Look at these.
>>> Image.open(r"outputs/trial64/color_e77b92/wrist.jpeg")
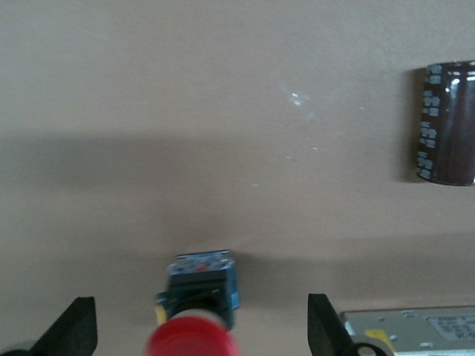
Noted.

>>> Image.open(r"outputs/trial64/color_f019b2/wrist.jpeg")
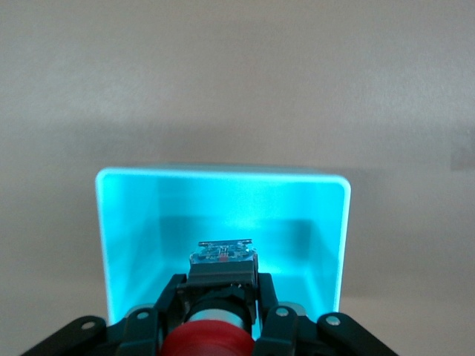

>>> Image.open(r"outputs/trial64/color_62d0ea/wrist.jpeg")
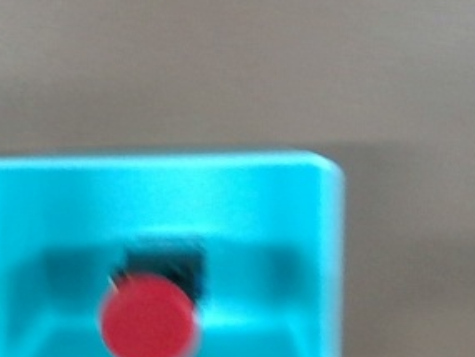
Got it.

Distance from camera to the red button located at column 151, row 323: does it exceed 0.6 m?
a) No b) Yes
a
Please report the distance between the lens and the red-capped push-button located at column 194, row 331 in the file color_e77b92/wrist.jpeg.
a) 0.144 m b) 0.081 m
a
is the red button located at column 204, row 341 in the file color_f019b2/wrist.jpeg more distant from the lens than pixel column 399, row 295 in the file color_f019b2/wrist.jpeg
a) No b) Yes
a
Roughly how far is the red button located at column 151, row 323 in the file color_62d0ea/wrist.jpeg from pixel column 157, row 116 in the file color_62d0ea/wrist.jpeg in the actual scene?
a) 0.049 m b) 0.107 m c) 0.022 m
b
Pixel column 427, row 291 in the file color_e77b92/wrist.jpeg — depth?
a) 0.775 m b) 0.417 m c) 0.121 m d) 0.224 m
d
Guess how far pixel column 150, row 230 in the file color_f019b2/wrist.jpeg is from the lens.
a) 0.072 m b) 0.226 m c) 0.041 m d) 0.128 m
b
